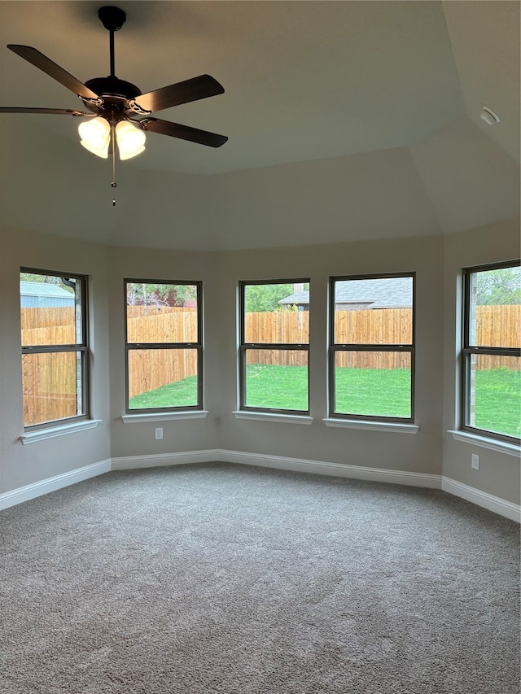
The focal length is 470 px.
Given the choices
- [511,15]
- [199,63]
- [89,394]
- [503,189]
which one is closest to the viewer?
[511,15]

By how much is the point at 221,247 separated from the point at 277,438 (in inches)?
85.7

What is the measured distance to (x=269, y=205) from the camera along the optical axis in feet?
15.1

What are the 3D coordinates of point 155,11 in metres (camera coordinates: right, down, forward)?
(-0.51, -1.63, 2.27)

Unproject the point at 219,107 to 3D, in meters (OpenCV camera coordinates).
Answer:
(-0.29, -1.66, 3.23)

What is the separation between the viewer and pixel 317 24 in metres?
2.34

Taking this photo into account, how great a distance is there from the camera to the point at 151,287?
5.10m

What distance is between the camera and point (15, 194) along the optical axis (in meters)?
3.80

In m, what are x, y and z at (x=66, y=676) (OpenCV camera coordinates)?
(-0.85, 1.45, 2.04)

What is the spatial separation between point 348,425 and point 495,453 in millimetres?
1379

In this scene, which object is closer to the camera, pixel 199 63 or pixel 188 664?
pixel 188 664

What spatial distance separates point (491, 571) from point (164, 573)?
2.03m

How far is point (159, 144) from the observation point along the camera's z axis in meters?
3.82

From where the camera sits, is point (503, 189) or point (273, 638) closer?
point (273, 638)

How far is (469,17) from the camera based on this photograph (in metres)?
2.12

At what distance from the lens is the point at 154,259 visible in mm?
4996

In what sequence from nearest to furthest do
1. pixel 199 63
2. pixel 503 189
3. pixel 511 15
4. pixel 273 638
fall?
pixel 511 15
pixel 273 638
pixel 199 63
pixel 503 189

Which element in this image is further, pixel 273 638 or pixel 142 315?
pixel 142 315

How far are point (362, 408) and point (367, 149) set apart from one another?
8.12 ft

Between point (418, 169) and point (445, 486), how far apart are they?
2.87 meters

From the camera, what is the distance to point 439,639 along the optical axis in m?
2.29

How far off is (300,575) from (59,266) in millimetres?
3414

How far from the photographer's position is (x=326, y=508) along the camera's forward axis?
12.9ft
